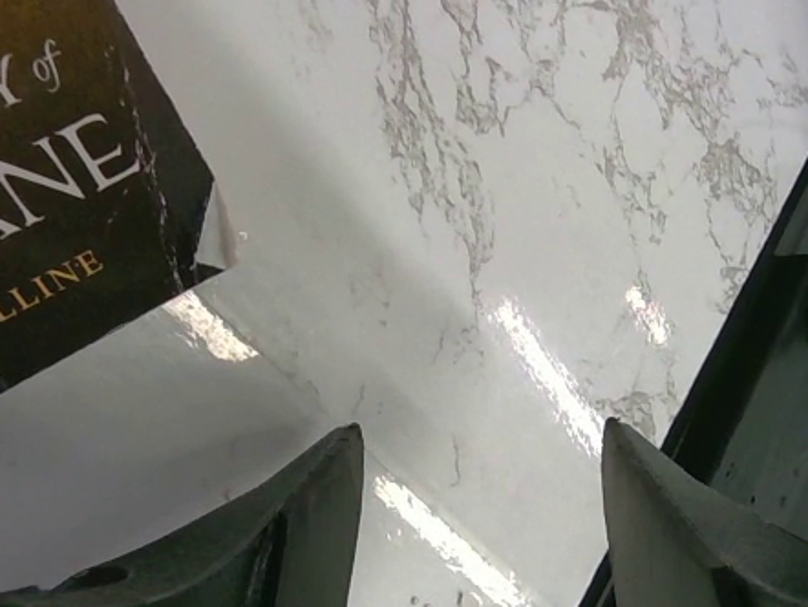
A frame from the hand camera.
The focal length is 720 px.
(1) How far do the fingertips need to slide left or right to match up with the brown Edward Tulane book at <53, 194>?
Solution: left by 53mm
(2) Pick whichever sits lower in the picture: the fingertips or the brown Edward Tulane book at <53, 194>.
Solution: the fingertips
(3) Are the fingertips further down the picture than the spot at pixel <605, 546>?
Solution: no
